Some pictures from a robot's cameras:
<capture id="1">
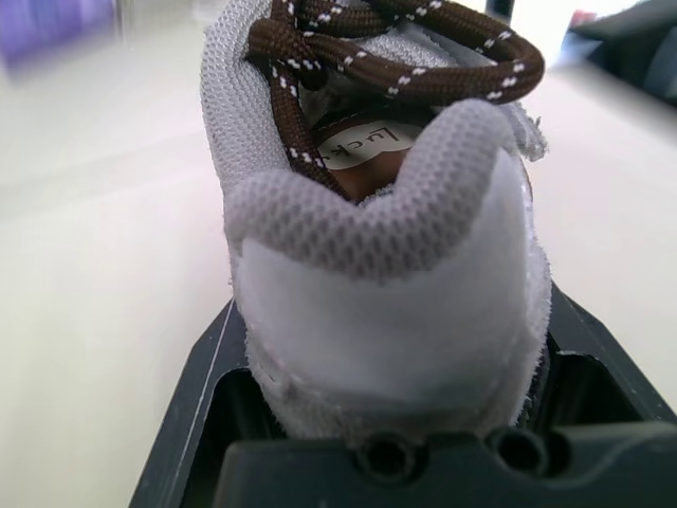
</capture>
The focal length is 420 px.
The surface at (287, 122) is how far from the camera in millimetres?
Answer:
69 mm
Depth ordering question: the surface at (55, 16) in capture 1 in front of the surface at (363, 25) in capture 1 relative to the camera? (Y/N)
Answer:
N
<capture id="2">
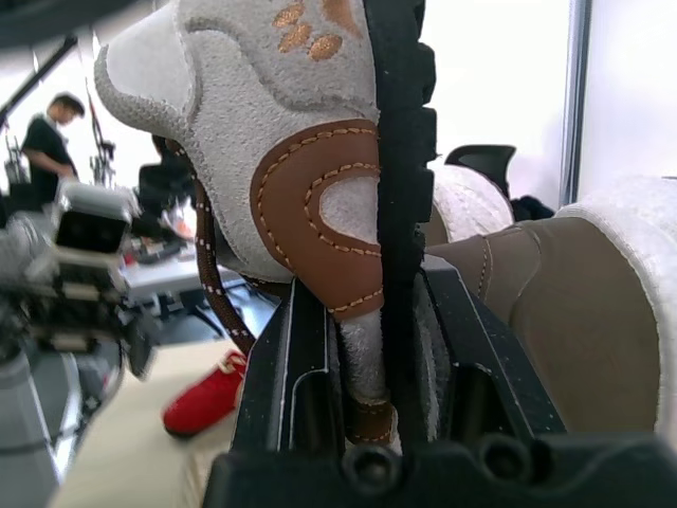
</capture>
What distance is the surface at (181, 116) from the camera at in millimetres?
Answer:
71 mm
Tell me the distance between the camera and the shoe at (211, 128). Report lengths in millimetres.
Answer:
71 mm
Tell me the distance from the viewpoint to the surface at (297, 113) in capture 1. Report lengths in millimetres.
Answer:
70 mm
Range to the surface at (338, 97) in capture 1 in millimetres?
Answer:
81 mm
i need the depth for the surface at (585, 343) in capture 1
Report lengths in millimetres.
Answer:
65 mm
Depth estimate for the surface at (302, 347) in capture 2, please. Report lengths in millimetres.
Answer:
65 mm
